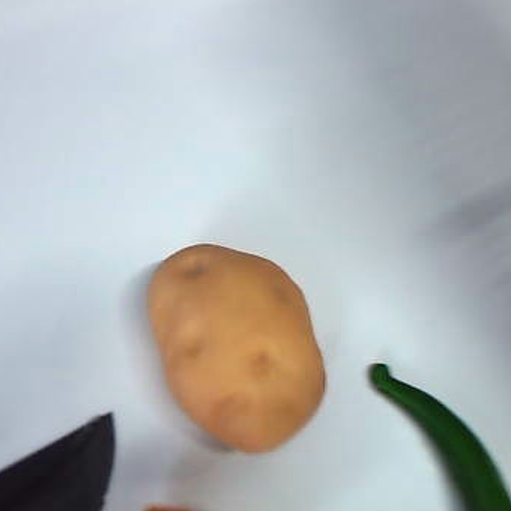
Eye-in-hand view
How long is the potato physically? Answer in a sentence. Based on the photo, the length of the potato is estimated at 8.7 centimeters.
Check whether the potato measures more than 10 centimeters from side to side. No
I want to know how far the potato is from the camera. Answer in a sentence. Looking through the camera, the potato is about 26.1 centimeters away.
